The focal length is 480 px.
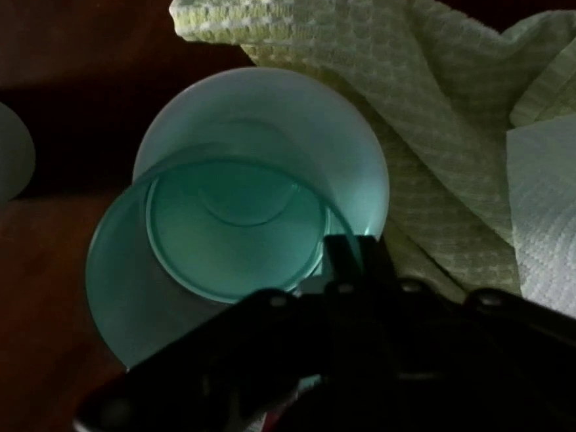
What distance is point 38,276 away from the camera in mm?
336

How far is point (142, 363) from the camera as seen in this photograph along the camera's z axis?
97 millimetres

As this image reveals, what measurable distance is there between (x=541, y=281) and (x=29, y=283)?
0.334 m

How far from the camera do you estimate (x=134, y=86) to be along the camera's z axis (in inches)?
11.80

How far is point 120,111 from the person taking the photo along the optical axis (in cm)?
30.4

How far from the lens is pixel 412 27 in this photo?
274mm

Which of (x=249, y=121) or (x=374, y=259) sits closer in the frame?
(x=374, y=259)

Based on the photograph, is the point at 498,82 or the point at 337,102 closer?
the point at 337,102

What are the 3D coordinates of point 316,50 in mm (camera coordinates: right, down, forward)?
(13, -77, 224)

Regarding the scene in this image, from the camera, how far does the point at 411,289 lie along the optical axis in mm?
129

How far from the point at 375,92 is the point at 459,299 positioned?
0.488 feet

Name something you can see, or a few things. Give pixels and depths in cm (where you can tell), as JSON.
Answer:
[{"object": "cup", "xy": [235, 237]}, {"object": "pale bowl", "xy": [261, 93], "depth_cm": 24.5}]

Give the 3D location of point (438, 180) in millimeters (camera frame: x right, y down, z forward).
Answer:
(87, -21, 283)

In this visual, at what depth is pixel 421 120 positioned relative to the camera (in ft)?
0.805

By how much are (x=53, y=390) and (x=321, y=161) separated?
0.278 m

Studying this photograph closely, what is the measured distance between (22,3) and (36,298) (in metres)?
0.198

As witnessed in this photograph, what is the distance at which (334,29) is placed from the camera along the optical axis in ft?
0.745
